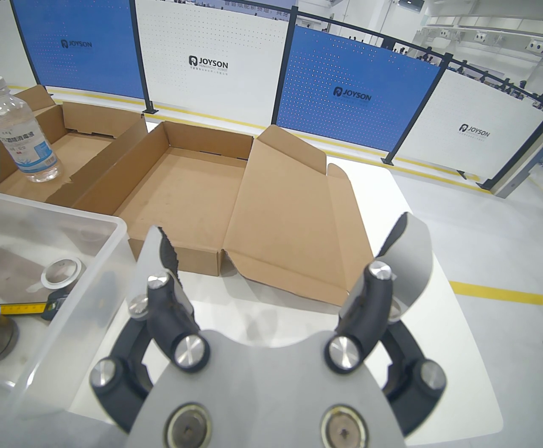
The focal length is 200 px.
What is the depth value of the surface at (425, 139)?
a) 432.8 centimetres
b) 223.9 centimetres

b

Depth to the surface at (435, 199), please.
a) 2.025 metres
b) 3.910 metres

a

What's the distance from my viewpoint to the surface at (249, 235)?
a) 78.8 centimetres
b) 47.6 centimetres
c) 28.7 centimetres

c

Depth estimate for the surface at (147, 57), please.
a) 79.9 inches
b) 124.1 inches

a

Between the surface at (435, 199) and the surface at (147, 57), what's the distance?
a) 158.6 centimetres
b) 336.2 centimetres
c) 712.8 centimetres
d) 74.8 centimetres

b

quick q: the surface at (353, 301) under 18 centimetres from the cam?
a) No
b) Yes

b

